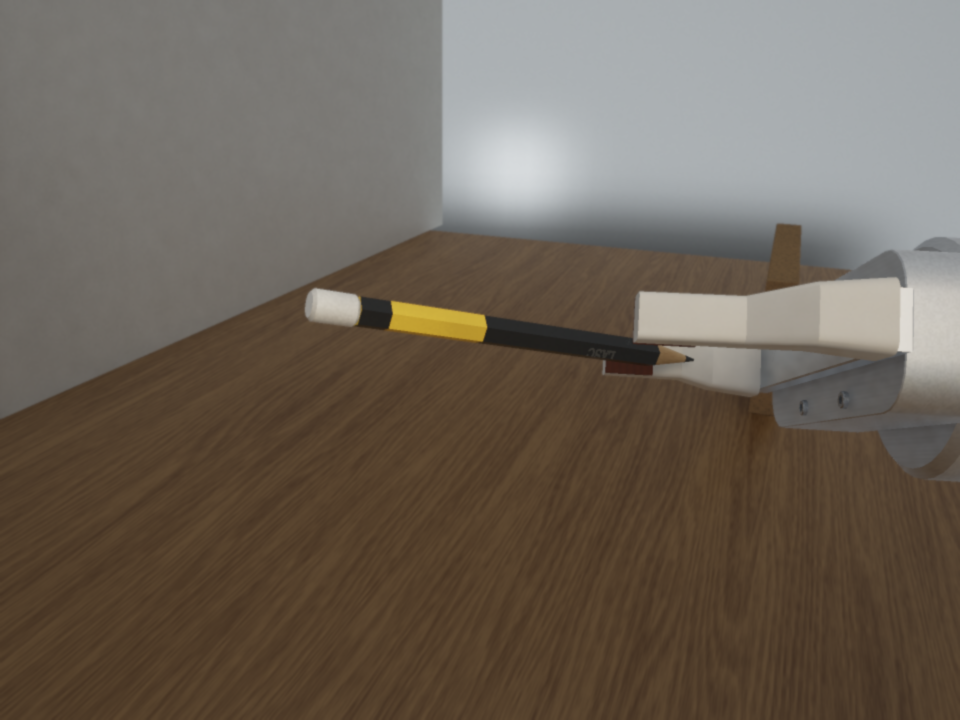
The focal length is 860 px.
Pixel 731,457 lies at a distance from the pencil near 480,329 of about 2.24 m.
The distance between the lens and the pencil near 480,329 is 0.25 m.
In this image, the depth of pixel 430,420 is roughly 2.56 m.
